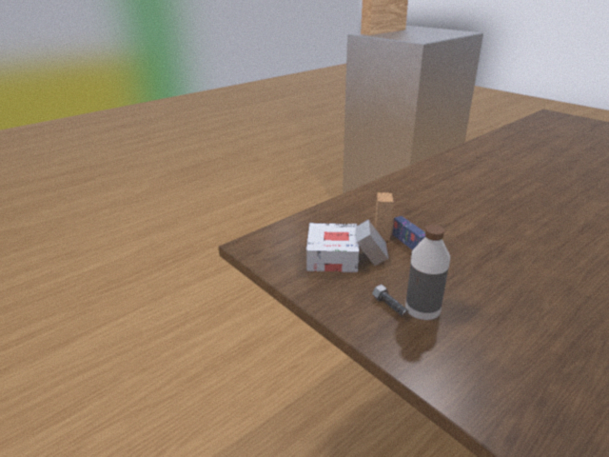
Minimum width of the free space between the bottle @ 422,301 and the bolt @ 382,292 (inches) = 0.3 inches
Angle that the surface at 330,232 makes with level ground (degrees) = 0 deg
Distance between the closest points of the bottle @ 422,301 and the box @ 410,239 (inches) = 5.6 inches
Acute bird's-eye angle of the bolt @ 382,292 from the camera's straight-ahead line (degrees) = 32 deg
